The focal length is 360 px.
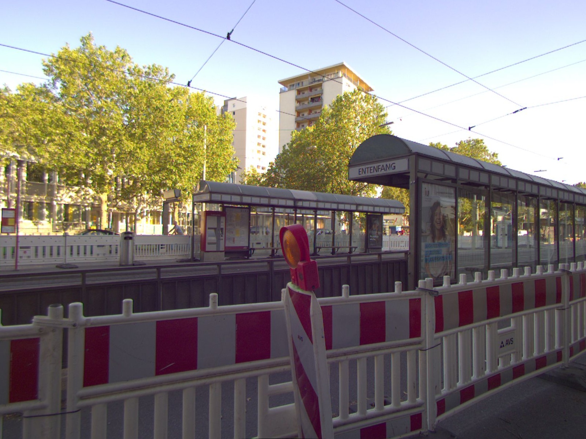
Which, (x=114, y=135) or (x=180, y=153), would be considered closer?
(x=114, y=135)

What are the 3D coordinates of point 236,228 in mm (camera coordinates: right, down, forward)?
(-2472, 380, 15585)

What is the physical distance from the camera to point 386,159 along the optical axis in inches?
269

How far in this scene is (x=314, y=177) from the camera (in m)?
49.0

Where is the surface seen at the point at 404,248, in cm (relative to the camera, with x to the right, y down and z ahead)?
(193, 48, 631)

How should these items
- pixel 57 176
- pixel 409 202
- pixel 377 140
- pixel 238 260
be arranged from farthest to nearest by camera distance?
pixel 57 176 > pixel 238 260 > pixel 377 140 > pixel 409 202

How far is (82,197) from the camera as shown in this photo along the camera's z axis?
39.3 meters

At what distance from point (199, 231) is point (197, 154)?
776 inches

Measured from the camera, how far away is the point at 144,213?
4971 centimetres

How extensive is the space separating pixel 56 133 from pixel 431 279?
1163 inches

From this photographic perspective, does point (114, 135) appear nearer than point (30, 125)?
No

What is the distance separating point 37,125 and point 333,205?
23562 mm

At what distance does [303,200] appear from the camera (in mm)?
15982

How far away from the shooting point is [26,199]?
3484cm

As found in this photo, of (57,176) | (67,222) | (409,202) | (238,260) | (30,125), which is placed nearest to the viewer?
(409,202)

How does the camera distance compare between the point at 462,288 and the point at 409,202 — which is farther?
the point at 462,288

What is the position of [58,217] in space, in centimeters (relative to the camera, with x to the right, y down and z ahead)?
(-2475, -18, 3743)

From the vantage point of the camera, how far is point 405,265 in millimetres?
6250

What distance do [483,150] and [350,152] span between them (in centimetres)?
6823

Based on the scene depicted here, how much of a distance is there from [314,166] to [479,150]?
130 ft

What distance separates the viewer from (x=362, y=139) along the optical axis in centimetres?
729

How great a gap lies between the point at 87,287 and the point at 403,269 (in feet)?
23.3

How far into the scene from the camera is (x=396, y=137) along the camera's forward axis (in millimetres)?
6669
